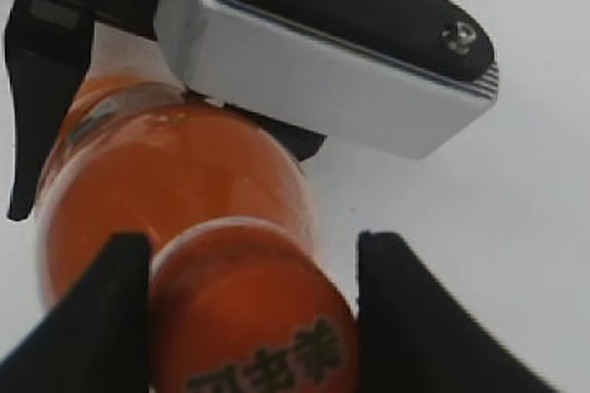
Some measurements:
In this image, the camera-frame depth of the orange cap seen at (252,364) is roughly 10.9cm.
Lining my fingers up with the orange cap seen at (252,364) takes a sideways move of 0.1cm left.
